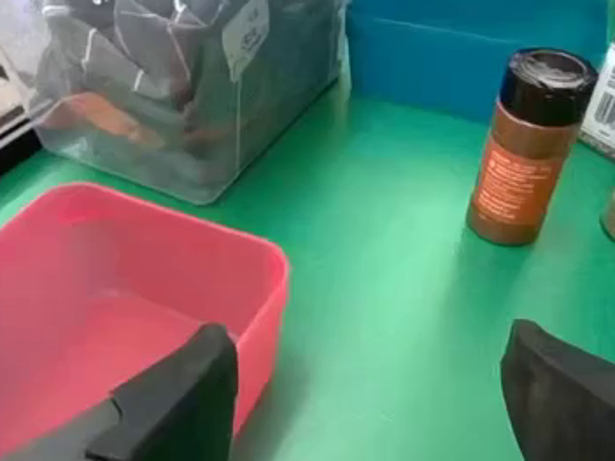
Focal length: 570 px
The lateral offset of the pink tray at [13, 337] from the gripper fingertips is 0.15 metres left.
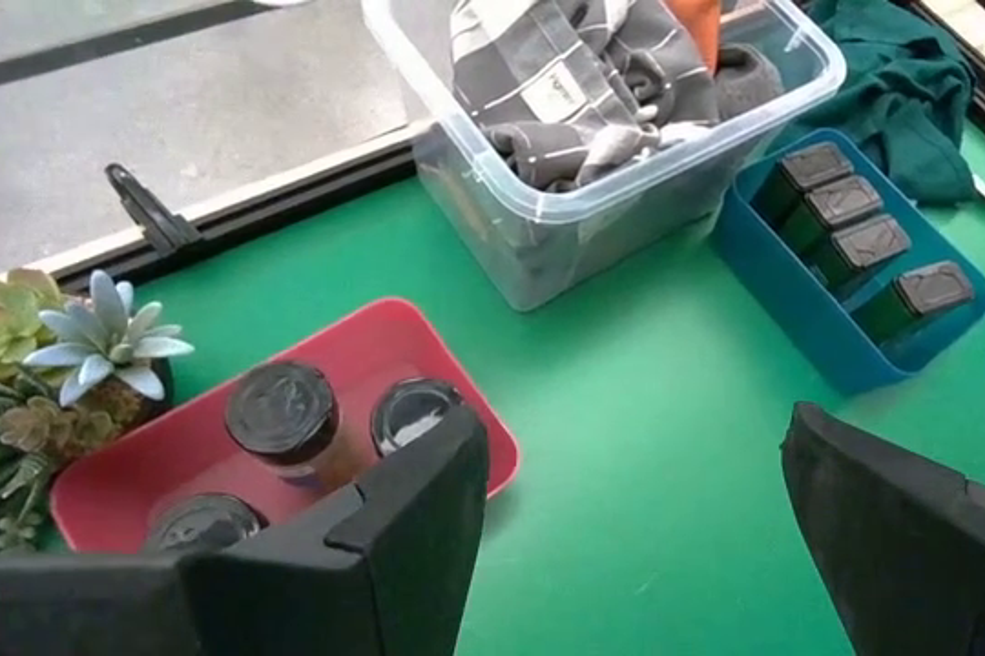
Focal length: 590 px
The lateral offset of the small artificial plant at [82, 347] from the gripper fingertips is 0.24 metres left.
